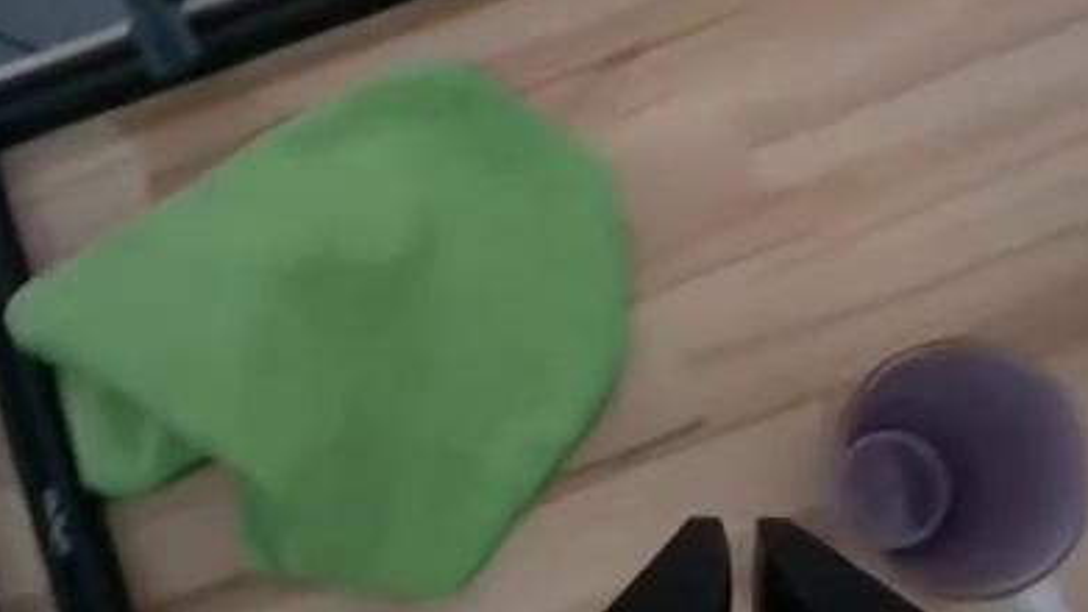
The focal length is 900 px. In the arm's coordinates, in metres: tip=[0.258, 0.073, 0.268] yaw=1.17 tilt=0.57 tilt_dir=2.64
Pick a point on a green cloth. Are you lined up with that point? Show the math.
Green cloth: pixel (343, 324)
Going straight down, the gripper lands at: (650, 599)
Offset right in the image: about -0.130 m
Offset up in the image: about 0.113 m
Image right, in the arm's axes = (cos(yaw), sin(yaw)) = (cos(1.17), sin(1.17)) = (0.390, 0.921)
Image up, in the arm's axes = (-sin(yaw), cos(yaw)) = (-0.921, 0.390)
Move = offset right * image right + offset up * image up = -0.130 * (0.390, 0.921) + 0.113 * (-0.921, 0.390) = (-0.155, -0.076) m
New position = tip + move = (0.258, 0.073) + (-0.155, -0.076) = (0.103, -0.003) m
Distance to move = sqrt((-0.155)^2 + (-0.076)^2) = 0.173 m
Lined up (within 0.02 m)? 0.173 >= 0.02, so no
